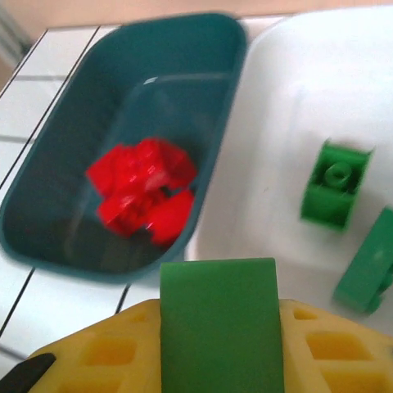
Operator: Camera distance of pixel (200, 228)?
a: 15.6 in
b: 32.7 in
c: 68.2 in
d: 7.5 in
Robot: d
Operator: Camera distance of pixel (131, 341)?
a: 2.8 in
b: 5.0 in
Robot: a
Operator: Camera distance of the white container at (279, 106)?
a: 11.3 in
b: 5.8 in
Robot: a
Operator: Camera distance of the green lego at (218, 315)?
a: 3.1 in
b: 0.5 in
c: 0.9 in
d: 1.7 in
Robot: a
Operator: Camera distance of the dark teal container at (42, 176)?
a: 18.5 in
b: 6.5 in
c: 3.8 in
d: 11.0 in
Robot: d
